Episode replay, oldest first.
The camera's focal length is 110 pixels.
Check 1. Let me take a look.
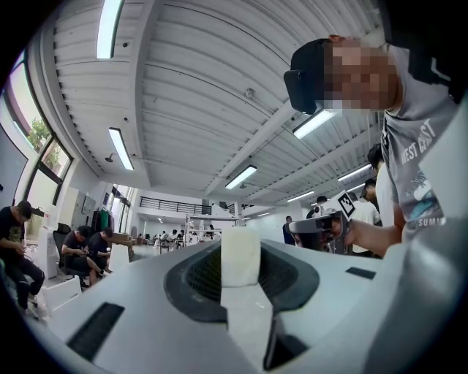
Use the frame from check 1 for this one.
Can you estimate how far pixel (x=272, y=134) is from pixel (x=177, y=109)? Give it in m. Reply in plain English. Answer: roughly 1.65 meters
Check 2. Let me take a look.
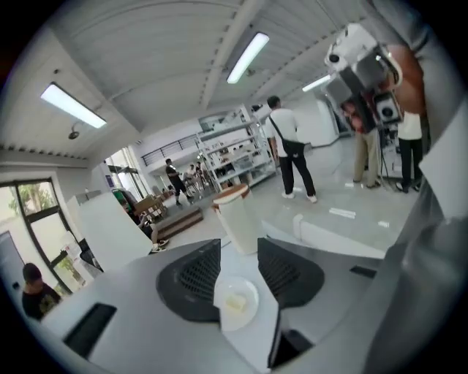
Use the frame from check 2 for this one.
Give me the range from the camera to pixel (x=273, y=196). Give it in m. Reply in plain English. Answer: Close to 2.54 meters.
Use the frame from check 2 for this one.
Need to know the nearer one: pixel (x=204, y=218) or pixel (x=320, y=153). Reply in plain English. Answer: Going with pixel (x=204, y=218).
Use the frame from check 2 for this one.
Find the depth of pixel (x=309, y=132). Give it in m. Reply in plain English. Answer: 4.96 meters or so.
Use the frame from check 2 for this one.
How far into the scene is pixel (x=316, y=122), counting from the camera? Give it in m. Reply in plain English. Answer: Looks like 4.42 meters.
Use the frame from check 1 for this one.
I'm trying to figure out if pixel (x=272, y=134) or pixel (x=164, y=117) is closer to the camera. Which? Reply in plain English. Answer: Pixel (x=164, y=117) sits closer.
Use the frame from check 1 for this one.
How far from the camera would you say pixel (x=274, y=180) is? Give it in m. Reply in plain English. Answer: Roughly 3.56 meters.
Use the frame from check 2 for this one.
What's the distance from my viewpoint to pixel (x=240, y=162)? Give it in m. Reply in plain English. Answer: About 3.28 meters from the camera.
